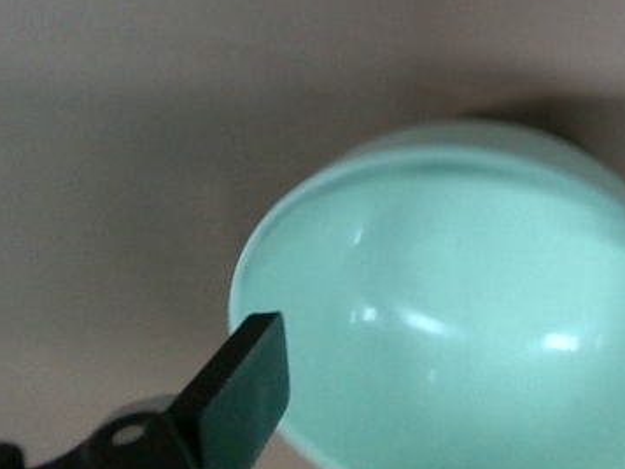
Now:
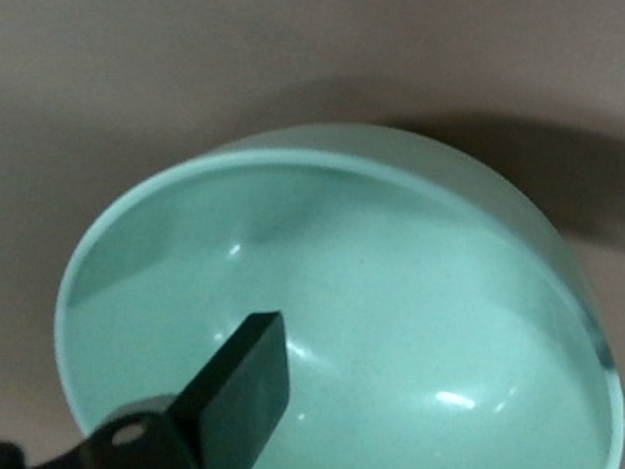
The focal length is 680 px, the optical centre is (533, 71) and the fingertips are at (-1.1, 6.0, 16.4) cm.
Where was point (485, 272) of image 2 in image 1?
[568, 222]
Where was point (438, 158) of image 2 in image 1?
[511, 138]
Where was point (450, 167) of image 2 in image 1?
[523, 143]
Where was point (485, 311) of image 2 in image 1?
[573, 262]
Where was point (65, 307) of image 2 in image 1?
[236, 306]
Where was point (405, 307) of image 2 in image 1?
[501, 263]
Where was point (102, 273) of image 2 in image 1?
[252, 275]
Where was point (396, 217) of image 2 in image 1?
[483, 192]
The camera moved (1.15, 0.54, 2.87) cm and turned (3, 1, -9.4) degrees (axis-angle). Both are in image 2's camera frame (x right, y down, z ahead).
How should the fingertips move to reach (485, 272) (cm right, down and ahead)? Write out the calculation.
In image 1: (568, 222)
Lens distortion: small
With the camera's turn undone = (568, 222) rotated by (-3, -1, 9.4) degrees = (528, 262)
Parallax in x = 528 − 485 = 43 px
Pixels from centre = 528 − 533 = -5 px
Depth = (focal length × move right − pixels from centre × move ahead) ÷ parallax = (680 × 1.15 − (-5) × 2.87) ÷ 43 = (782 − (-14.35)) ÷ 43 = 796.35 ÷ 43 = 18.5 cm
Right of the camera = (x − centre x) × depth ÷ focal length = (485 − 533) × 18.5 ÷ 680 = -1.3 cm
Down from the camera = (y − centre y) × depth ÷ focal length = (272 − 71) × 18.5 ÷ 680 = 5.5 cm
From the fingertips = (right, down, depth) − fingertips = (-1.3, 5.5, 18.5) − (-1.1, 6.0, 16.4) = (-0.2, -0.5, 2.1) cm
Between the fingers? no
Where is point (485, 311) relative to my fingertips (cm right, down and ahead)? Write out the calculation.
In image 1: (573, 262)
Lens distortion: small
With the camera's turn undone = (573, 262) rotated by (-3, -1, 9.4) degrees = (527, 304)
Parallax in x = 527 − 485 = 42 px
Pixels from centre = 527 − 533 = -6 px
Depth = (focal length × move right − pixels from centre × move ahead) ÷ parallax = (680 × 1.15 − (-6) × 2.87) ÷ 42 = (782 − (-17.22)) ÷ 42 = 799.22 ÷ 42 = 19.0 cm
Right of the camera = (x − centre x) × depth ÷ focal length = (485 − 533) × 19.0 ÷ 680 = -1.3 cm
Down from the camera = (y − centre y) × depth ÷ focal length = (311 − 71) × 19.0 ÷ 680 = 6.7 cm
From the fingertips = (right, down, depth) − fingertips = (-1.3, 6.7, 19.0) − (-1.1, 6.0, 16.4) = (-0.2, 0.7, 2.6) cm
Between the fingers? no
